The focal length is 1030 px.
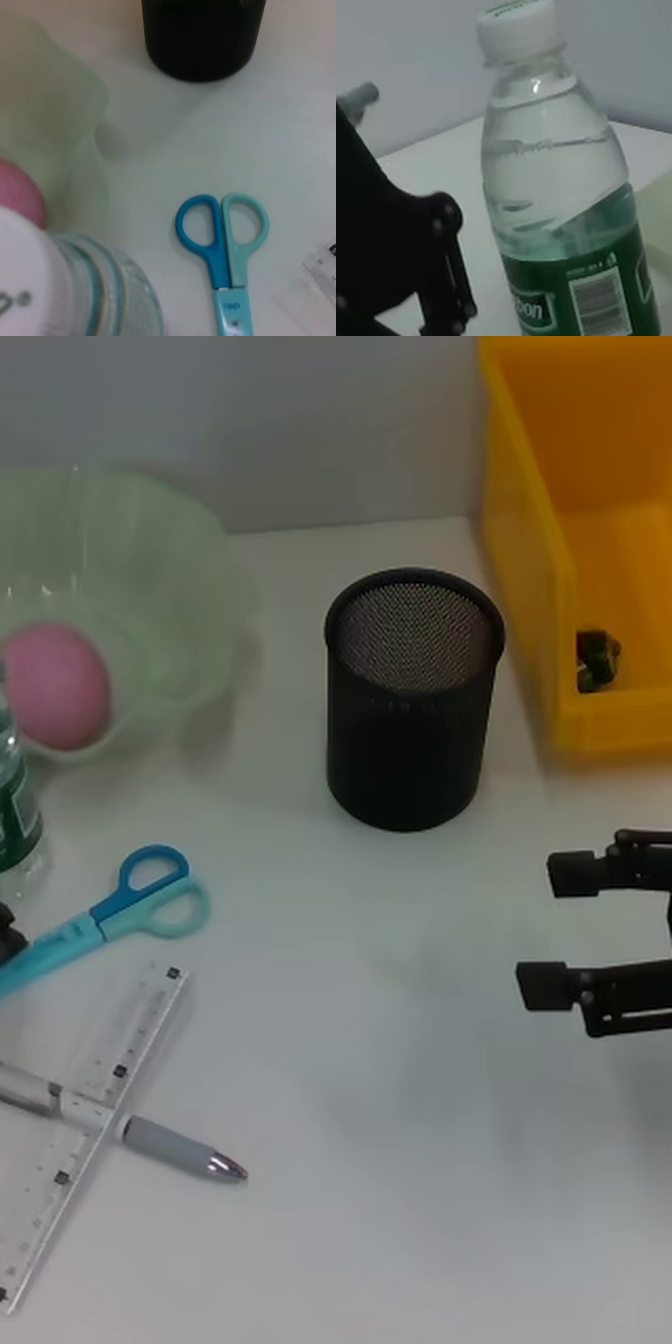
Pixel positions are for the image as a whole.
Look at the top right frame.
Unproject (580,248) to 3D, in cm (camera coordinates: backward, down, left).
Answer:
(-40.1, 3.1, -3.0)

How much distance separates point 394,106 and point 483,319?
0.375 metres

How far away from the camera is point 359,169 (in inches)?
14.78

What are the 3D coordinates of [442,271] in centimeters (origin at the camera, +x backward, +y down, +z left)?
(-39.7, 4.0, 2.4)

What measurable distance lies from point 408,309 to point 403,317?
0.010m

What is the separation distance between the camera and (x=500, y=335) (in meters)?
0.543

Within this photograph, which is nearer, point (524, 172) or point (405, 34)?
point (524, 172)

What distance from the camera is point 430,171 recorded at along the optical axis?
2.745 ft

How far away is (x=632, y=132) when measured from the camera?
2.633 feet

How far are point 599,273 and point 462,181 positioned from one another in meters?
0.397

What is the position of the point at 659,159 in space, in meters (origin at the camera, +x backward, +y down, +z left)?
(-0.733, -0.006, -0.108)

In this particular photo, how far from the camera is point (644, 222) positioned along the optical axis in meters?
0.518

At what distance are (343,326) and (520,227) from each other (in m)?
0.081

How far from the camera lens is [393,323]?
0.588 m

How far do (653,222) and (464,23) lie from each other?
0.440 metres

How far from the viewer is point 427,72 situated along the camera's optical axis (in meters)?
0.912

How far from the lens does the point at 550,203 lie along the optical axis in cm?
39.9

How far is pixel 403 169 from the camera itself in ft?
2.821
